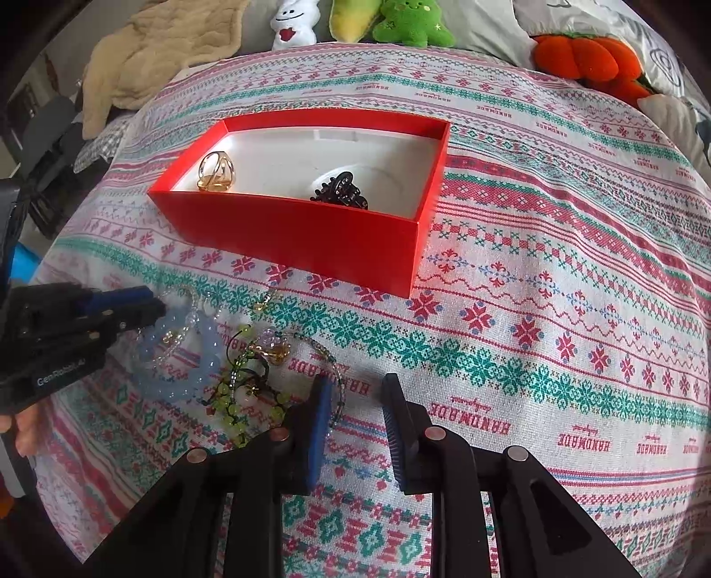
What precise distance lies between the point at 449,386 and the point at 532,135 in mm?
278

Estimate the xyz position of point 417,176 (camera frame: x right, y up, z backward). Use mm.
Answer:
(32, 71, -129)

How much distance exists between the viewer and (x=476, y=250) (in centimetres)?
14.7

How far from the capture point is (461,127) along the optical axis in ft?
0.680

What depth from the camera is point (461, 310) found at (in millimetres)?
132

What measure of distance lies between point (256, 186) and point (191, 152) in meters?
0.081

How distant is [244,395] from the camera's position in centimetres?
12.6

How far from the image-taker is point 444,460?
0.062m

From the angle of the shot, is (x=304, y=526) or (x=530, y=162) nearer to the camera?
(x=304, y=526)

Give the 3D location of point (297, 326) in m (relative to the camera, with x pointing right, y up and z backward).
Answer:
(-0.031, -0.007, -0.140)

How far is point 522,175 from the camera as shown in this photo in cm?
16.2

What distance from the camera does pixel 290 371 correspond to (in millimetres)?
129

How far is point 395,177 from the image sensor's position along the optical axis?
0.436 ft

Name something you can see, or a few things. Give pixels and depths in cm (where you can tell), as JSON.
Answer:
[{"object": "beige blanket", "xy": [147, 58]}, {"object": "patterned cloth", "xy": [533, 311], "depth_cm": 12.5}, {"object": "orange plush", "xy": [586, 58]}]

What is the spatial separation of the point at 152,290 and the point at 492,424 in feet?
0.768

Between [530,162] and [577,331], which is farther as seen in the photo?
[530,162]

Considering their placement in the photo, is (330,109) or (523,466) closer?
(523,466)

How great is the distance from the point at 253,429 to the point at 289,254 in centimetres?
9.3
